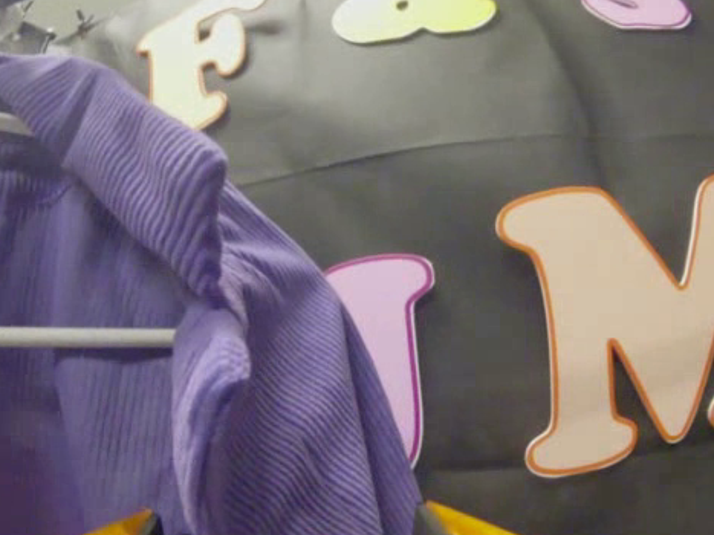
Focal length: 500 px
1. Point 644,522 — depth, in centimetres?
34.8 centimetres.
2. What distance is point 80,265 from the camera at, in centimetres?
14.9 centimetres.
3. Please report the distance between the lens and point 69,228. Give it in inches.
6.0 inches.
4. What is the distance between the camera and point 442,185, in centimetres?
49.7 centimetres.
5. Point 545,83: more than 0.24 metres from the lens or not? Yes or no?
Yes.
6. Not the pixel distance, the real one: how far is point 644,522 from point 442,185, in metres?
0.434 metres.
